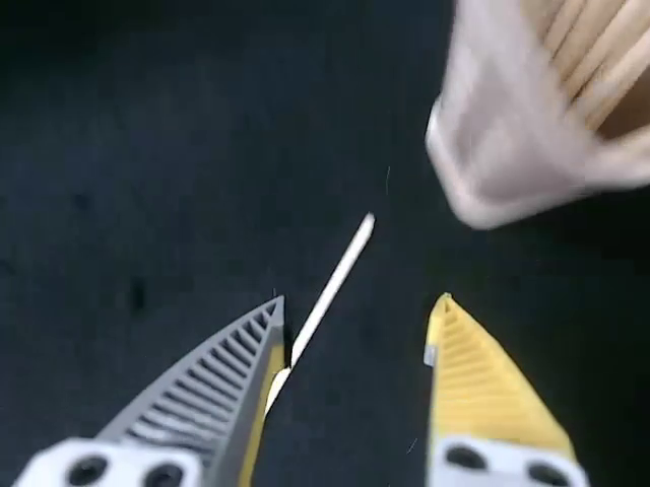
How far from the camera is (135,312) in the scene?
11.55 inches

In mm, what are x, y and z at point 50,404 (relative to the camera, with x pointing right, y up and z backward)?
(-182, -105, -305)

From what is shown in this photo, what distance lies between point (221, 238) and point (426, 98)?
146mm

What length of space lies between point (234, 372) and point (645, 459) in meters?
0.266

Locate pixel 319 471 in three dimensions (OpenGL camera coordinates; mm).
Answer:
(-3, -136, -279)

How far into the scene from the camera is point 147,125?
0.942 ft

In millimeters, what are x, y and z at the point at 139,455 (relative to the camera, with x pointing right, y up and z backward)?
(-30, -33, -74)

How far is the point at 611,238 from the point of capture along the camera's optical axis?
0.812 feet

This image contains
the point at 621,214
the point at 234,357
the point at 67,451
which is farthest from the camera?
the point at 621,214

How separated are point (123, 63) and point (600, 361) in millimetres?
332

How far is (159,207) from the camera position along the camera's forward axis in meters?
0.288

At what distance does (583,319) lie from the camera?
9.95 inches

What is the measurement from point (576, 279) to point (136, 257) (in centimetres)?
26.0

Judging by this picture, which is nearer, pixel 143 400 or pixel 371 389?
pixel 143 400

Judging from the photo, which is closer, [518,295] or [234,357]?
[234,357]

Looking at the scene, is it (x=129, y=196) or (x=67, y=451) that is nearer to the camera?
(x=67, y=451)

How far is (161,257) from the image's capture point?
0.289 metres

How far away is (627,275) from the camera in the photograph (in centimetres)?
24.7

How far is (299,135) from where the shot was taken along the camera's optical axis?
0.273 m

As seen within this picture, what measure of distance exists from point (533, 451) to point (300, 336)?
208mm

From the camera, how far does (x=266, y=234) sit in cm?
27.8

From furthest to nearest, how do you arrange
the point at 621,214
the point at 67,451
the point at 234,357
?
the point at 621,214, the point at 234,357, the point at 67,451

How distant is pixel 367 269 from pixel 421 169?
0.214ft
